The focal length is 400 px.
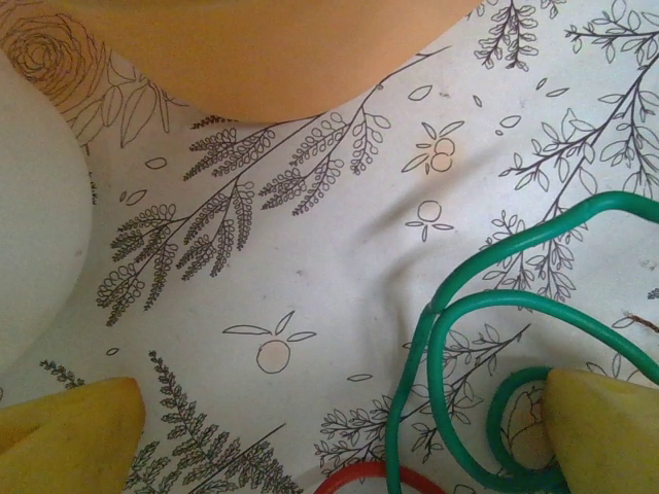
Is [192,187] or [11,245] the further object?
[192,187]

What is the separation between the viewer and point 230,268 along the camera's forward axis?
3.94 inches

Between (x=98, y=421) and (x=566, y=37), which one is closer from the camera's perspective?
(x=98, y=421)

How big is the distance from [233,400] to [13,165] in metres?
0.069

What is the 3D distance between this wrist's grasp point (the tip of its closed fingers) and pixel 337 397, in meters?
0.003

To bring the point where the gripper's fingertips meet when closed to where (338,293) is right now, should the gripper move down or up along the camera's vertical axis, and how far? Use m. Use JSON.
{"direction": "up", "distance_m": 0.023}

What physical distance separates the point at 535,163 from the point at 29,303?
126 millimetres

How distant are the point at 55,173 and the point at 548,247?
0.117 m

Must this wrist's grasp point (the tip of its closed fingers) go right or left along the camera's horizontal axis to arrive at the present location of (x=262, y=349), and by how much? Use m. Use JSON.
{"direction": "left", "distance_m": 0.019}

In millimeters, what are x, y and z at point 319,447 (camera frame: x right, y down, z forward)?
(-3, 47, 95)

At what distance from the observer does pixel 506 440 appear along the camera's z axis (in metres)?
0.093

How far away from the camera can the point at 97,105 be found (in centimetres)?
10.6

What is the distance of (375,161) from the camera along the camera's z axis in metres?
0.101

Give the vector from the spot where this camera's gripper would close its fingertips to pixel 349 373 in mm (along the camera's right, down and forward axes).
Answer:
(2, -4, 2)

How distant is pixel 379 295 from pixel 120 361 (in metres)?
0.066

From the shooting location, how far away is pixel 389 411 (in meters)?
0.095

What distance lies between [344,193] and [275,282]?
0.091ft

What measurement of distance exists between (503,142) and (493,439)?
7.1 cm

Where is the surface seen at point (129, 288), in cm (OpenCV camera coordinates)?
(-5.2, 1.0, 10.1)

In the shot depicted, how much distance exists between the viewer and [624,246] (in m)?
0.095

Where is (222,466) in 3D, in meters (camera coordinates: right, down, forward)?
(-0.026, 0.053, 0.095)

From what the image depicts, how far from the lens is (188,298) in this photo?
0.100m

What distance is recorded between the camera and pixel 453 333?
0.314 feet

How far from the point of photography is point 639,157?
97mm
